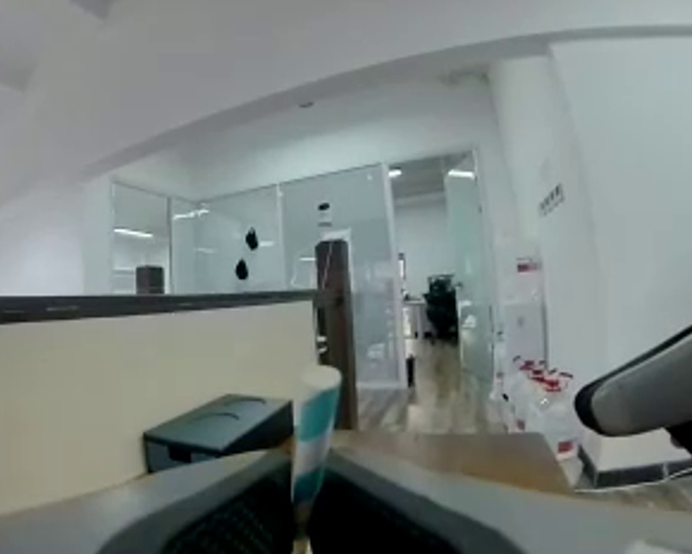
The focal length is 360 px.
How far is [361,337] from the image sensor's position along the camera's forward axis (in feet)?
12.36

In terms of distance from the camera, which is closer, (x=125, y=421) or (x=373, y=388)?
(x=125, y=421)

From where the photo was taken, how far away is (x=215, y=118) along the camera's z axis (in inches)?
79.66

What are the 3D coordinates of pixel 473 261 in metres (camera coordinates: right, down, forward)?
(1.316, -0.159, 3.650)

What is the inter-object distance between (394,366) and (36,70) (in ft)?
15.79

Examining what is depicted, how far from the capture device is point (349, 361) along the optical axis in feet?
6.03

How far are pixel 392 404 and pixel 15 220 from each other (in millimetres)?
4264

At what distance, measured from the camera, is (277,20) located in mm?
1879

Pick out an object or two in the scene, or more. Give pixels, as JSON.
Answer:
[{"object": "teal-and-white striped straw", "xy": [311, 440]}]

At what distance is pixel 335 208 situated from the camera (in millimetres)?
3880

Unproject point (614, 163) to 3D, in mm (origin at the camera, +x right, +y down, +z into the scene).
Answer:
(1224, -507, 1424)

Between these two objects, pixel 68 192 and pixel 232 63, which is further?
pixel 68 192

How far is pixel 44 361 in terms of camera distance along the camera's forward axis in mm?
350

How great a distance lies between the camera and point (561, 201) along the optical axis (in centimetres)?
184.1

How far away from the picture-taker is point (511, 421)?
2.02 metres

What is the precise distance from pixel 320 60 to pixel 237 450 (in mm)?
1947

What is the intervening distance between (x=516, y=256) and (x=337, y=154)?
2154 mm

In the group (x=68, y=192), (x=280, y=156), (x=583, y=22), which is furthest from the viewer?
(x=280, y=156)
